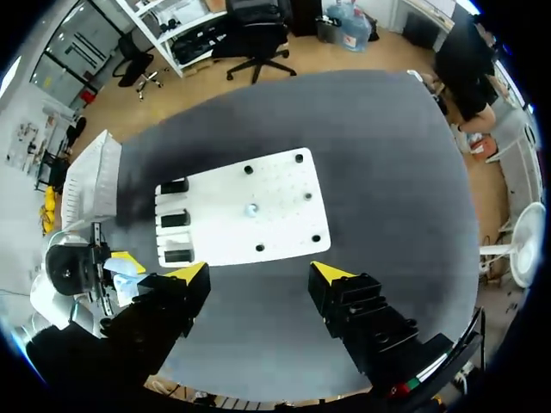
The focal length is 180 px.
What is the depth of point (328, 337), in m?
0.214
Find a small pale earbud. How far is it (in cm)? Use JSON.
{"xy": [251, 210], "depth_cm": 26.5}
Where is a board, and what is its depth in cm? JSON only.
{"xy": [276, 233], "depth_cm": 25.8}
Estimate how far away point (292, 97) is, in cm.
30.8
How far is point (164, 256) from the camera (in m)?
0.288
